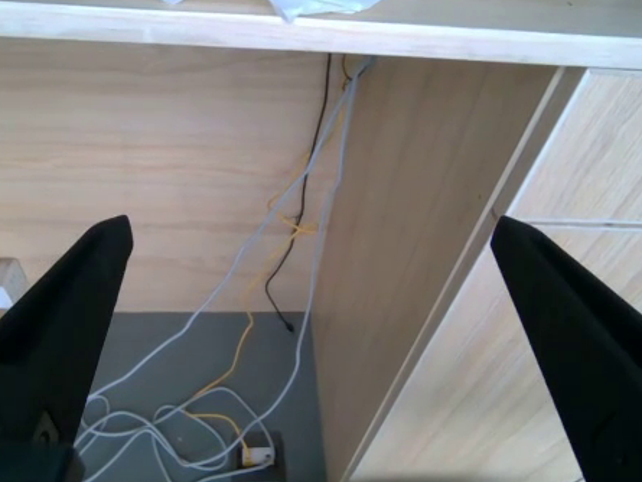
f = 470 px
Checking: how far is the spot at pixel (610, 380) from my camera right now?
9 cm

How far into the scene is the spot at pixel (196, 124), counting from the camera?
77 cm

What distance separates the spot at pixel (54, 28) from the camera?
25 cm

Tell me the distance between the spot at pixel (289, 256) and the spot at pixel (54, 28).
78 cm

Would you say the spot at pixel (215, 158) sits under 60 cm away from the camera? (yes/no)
no

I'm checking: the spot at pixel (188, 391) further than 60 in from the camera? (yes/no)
no

